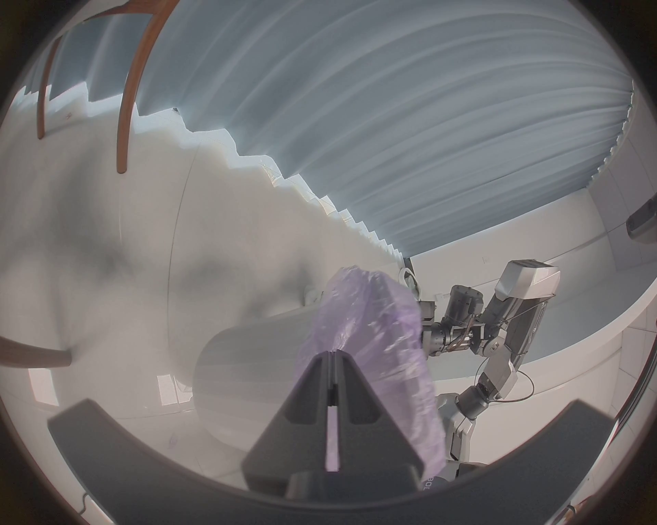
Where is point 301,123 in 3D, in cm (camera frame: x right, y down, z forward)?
(-9.8, -51.4, 53.9)

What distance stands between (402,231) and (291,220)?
1.09m

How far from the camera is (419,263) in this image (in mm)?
2121

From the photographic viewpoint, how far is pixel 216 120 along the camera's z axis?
0.41m

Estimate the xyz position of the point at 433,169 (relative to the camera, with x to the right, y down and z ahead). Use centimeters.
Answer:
(55.4, -50.5, 79.4)

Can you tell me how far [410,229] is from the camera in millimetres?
1445

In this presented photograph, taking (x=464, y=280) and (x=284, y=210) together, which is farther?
(x=464, y=280)

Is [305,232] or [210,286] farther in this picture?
[305,232]

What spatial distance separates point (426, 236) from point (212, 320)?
1.83 meters

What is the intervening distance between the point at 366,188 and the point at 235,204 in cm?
66.1

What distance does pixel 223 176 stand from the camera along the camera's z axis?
0.50 meters

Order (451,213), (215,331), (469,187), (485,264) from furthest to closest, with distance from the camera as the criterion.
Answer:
(485,264)
(451,213)
(469,187)
(215,331)

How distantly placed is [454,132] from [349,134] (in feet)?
1.63

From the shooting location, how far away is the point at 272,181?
692 mm

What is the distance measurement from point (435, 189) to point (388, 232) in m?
0.55

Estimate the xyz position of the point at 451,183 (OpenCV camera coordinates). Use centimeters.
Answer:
(74.7, -49.1, 88.9)

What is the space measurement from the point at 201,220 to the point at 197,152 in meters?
0.26

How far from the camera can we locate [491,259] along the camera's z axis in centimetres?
157.7

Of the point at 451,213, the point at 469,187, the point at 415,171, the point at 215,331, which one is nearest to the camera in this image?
the point at 215,331

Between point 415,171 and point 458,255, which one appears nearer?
point 415,171

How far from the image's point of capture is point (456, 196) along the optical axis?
1.00 meters

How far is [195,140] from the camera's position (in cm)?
42.6

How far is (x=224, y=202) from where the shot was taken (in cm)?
47.9
